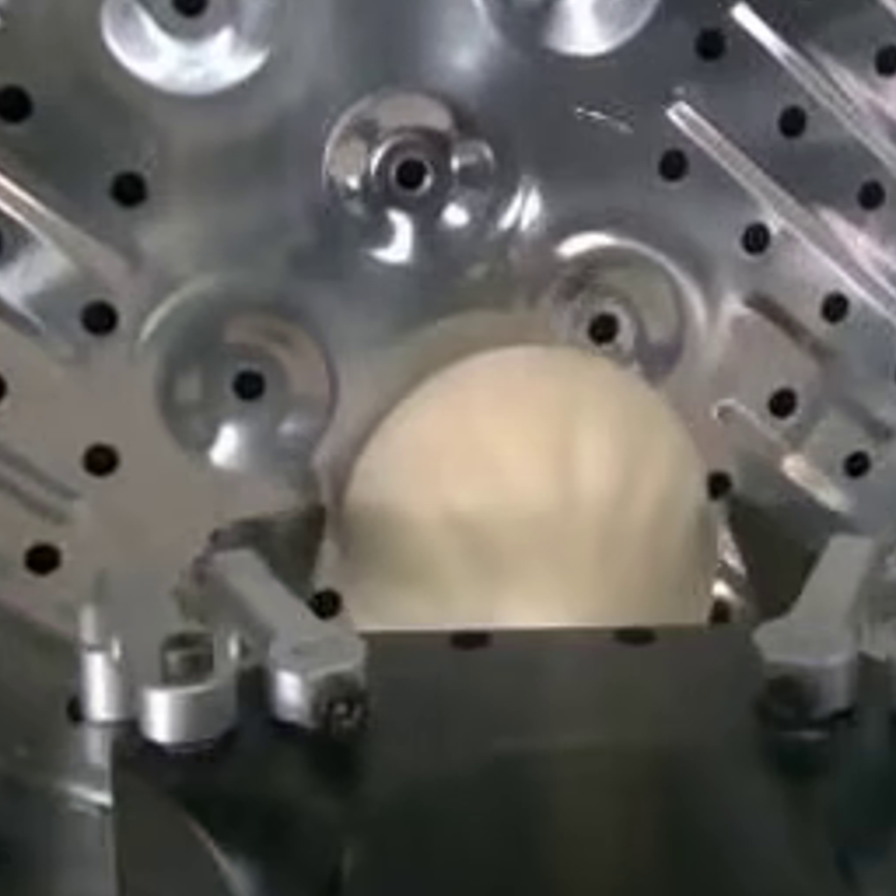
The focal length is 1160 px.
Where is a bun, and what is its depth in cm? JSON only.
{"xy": [519, 498], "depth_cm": 22.9}
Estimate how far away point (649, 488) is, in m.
0.233
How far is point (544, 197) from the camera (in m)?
0.230
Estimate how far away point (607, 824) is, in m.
0.134
